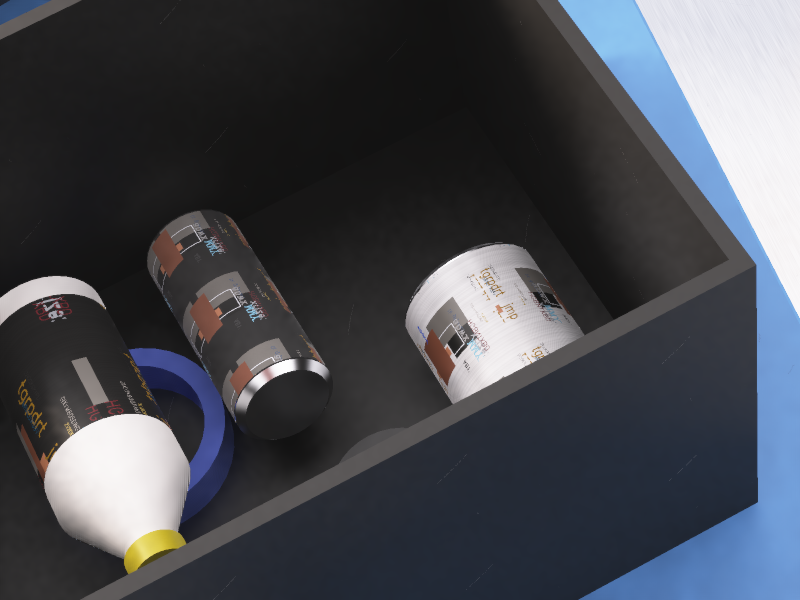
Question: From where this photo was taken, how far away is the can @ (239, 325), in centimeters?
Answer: Seen from the camera, the can @ (239, 325) lies at a depth of 113.4 centimeters.

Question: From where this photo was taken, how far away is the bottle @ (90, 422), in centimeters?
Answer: Seen from the camera, the bottle @ (90, 422) lies at a depth of 106.9 centimeters.

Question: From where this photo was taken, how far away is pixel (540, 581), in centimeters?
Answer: Seen from the camera, pixel (540, 581) lies at a depth of 107.4 centimeters.

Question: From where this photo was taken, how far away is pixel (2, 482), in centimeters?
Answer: Seen from the camera, pixel (2, 482) lies at a depth of 118.6 centimeters.

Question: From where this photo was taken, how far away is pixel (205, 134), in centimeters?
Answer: Seen from the camera, pixel (205, 134) lies at a depth of 118.3 centimeters.

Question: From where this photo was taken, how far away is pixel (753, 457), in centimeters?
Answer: Seen from the camera, pixel (753, 457) lies at a depth of 108.2 centimeters.

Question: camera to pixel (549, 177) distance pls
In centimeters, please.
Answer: Pixel (549, 177) is at a depth of 116.9 centimeters.

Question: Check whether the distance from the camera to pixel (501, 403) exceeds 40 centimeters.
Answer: yes

